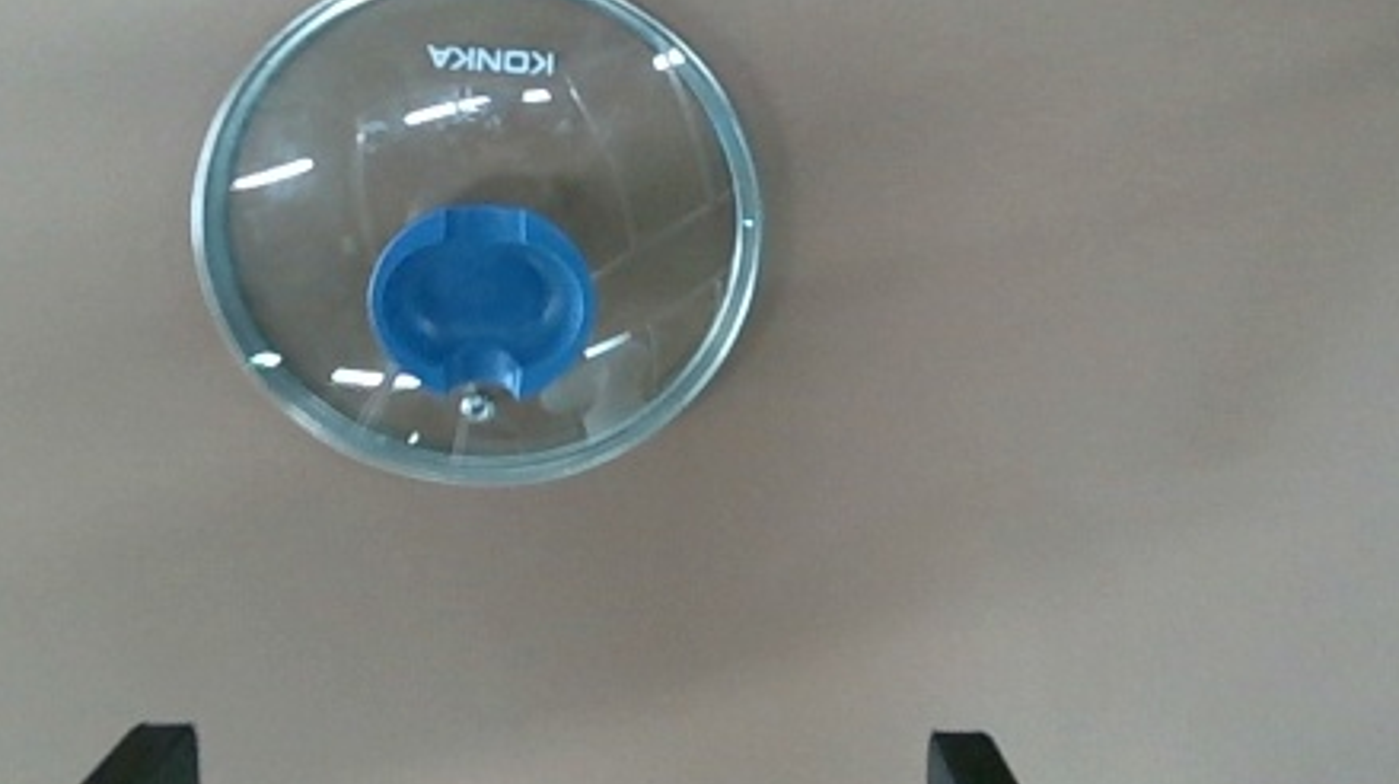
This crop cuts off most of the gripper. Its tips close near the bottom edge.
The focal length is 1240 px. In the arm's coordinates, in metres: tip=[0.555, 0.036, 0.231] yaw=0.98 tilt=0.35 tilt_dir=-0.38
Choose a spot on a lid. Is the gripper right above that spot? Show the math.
Lid: at (479, 224)
Going straight down, the gripper lands at: (553, 227)
Error right in the image ~ -0.020 m
Error up in the image ~ 0.003 m
Image right, in the arm's axes = (cos(yaw), sin(yaw)) = (cos(0.98), sin(0.98)) = (0.557, 0.830)
Image up, in the arm's axes = (-sin(yaw), cos(yaw)) = (-0.830, 0.557)
Move = error right * image right + error up * image up = -0.020 * (0.557, 0.830) + 0.003 * (-0.830, 0.557) = (-0.014, -0.015) m
Goal = tip + move = (0.555, 0.036) + (-0.014, -0.015) = (0.541, 0.021) m
Distance to move = sqrt((-0.014)**2 + (-0.015)**2) = 0.021 m
Lined up (within 0.02 m)? 0.021 >= 0.02, so no
